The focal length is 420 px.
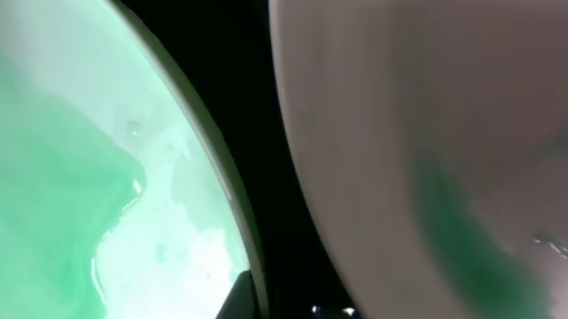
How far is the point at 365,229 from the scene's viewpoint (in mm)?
77

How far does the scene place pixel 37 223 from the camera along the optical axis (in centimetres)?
11.5

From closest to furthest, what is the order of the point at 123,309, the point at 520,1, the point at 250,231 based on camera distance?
the point at 520,1 → the point at 250,231 → the point at 123,309

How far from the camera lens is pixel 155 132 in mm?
94

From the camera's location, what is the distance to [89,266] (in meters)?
0.114

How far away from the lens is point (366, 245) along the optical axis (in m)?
0.077

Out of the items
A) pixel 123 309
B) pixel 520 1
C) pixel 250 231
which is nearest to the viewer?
pixel 520 1

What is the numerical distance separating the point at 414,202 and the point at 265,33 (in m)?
0.042

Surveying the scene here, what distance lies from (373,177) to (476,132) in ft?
0.062

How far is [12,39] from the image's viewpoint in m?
0.098

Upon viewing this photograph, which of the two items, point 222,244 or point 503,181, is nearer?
point 503,181

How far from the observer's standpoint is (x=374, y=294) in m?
0.078

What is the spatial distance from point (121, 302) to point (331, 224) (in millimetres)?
71

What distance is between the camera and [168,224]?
0.101 metres

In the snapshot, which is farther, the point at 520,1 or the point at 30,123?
the point at 30,123

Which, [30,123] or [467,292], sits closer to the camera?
[467,292]

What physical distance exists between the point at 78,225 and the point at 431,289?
8.8 centimetres

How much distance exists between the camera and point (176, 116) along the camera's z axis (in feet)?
0.298

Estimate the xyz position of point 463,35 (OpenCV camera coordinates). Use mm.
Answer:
(29, -20, 70)

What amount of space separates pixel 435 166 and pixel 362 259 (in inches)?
0.84

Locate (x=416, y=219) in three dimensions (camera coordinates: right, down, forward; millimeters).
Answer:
(24, 11, 78)

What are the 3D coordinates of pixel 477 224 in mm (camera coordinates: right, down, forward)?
(35, 12, 79)
